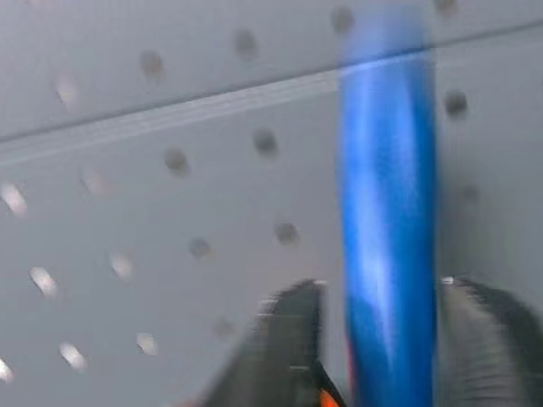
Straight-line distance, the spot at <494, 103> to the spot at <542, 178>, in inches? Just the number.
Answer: 1.0
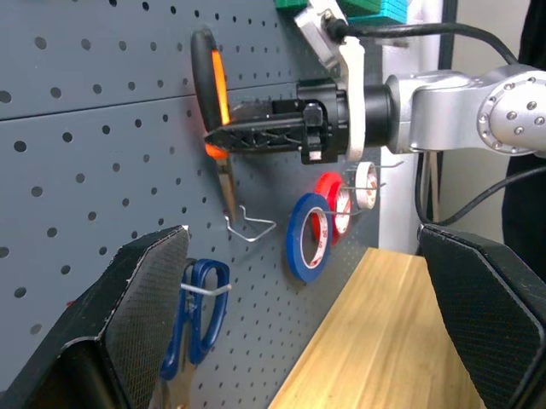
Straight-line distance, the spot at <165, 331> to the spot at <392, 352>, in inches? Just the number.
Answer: 18.7
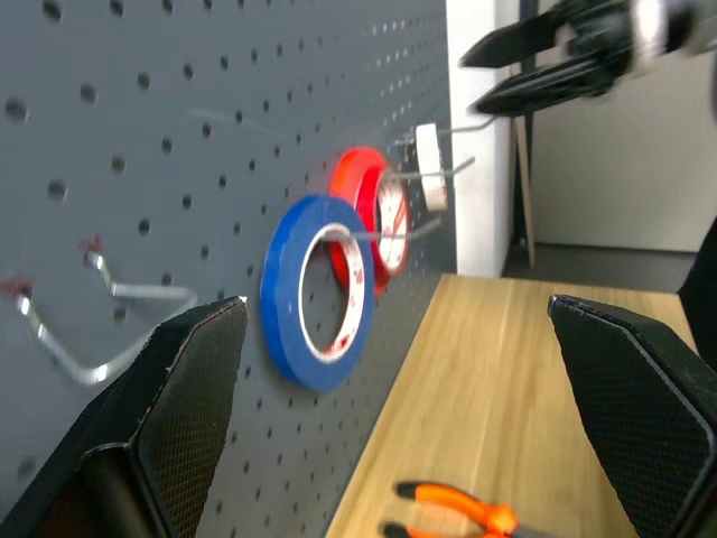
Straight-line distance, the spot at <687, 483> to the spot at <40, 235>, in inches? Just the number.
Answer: 6.8
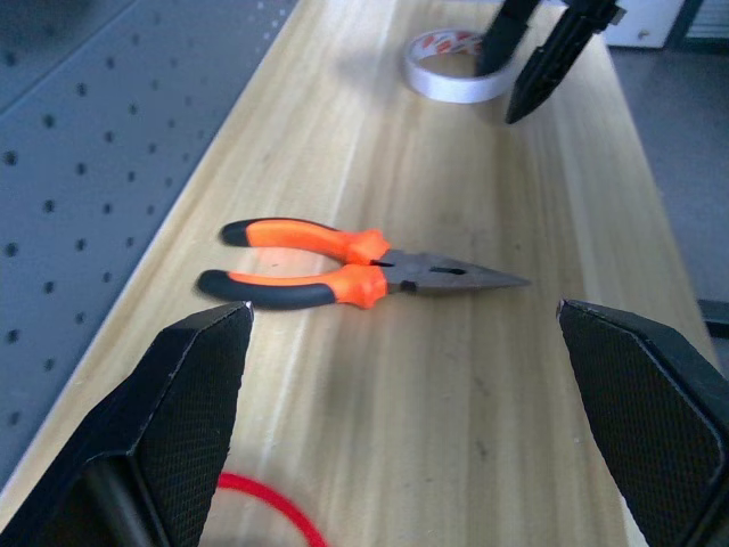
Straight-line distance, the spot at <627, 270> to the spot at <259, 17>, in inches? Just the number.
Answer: 13.7
